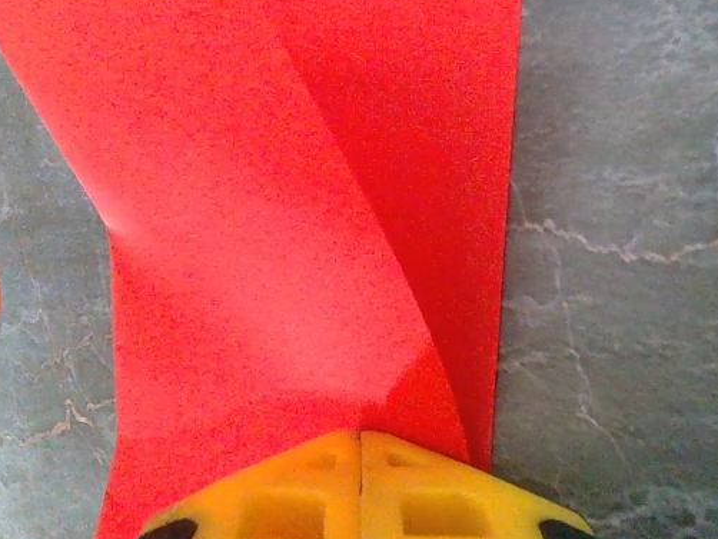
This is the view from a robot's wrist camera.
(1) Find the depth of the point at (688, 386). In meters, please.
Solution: 0.065 m
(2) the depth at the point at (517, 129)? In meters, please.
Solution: 0.074 m
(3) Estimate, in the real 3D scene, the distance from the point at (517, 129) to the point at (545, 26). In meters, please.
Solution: 0.013 m
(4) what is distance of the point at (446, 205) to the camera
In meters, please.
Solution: 0.079 m
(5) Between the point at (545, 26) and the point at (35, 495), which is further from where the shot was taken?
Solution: the point at (35, 495)
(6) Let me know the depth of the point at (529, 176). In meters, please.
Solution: 0.073 m
